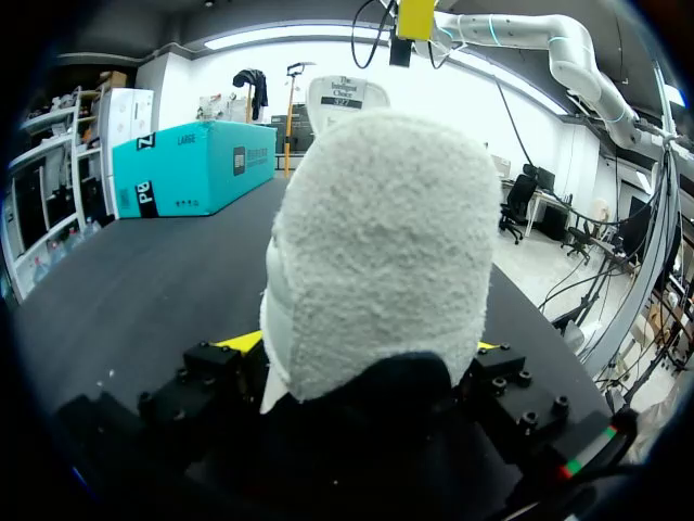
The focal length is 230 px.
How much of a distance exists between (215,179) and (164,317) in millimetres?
270

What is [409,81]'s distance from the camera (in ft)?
7.770

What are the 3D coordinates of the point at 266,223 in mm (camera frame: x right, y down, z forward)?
(-122, -46, 305)

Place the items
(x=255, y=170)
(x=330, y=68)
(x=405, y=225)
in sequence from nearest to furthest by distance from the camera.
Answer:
(x=405, y=225) → (x=255, y=170) → (x=330, y=68)

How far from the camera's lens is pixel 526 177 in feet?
6.809

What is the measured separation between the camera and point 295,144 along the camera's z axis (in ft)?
7.946

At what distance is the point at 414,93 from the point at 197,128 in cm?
316.4

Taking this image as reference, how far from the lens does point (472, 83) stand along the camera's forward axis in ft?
7.506

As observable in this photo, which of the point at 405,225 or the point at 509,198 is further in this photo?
the point at 509,198

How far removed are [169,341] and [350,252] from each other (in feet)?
0.475

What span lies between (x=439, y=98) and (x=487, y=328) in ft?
11.194

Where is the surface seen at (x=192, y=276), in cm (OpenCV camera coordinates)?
(-14.8, 1.9, 17.4)

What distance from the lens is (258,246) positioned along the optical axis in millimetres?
238

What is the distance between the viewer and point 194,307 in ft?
0.459

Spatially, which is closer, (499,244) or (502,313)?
(502,313)

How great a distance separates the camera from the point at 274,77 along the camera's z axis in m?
2.206

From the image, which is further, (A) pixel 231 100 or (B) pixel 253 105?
(A) pixel 231 100

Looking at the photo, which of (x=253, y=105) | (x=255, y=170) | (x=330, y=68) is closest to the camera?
(x=255, y=170)

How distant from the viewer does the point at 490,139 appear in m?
2.700

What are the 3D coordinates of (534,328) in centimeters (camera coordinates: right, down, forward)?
(16.0, 6.4, 14.6)

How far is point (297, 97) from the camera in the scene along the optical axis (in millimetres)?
2306

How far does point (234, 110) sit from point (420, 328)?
11.641 ft

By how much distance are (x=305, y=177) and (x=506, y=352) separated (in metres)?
0.090
